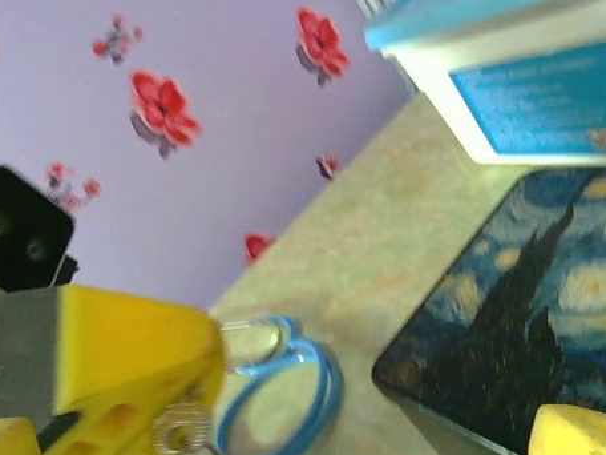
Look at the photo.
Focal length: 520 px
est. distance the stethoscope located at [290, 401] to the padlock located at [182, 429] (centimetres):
32.9
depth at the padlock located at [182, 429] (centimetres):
12.8
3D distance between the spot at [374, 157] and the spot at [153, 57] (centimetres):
32.8
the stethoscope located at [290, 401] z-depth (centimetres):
44.2
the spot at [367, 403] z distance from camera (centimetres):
39.0
